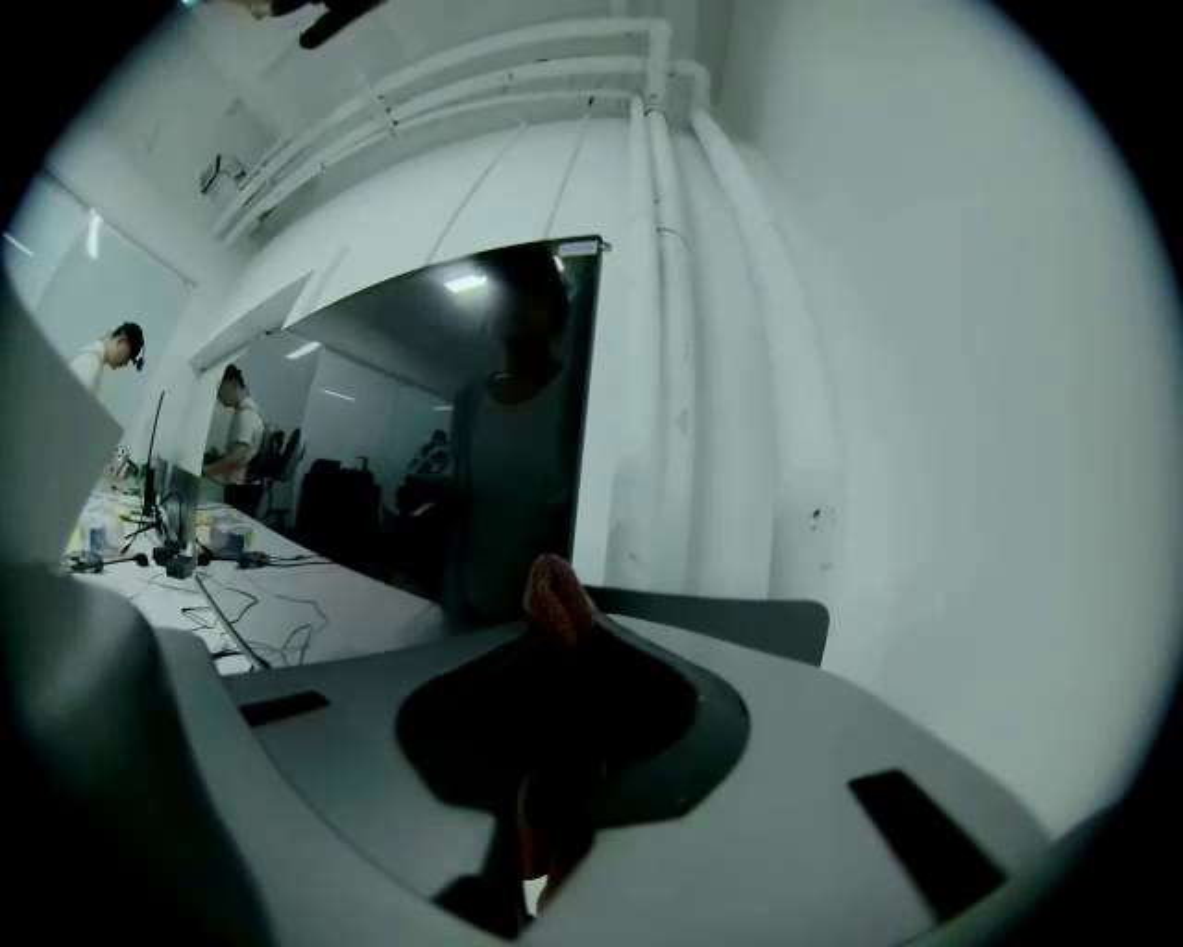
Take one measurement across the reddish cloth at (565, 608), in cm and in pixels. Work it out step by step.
Physical span ≈ 3.1 cm
Edges: (530, 573), (592, 635)
Span in pixels = √((592 − 530)² + (635 − 573)²) = 88 px
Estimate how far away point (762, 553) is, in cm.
30.0
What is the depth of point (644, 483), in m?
0.31
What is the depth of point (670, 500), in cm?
30.8
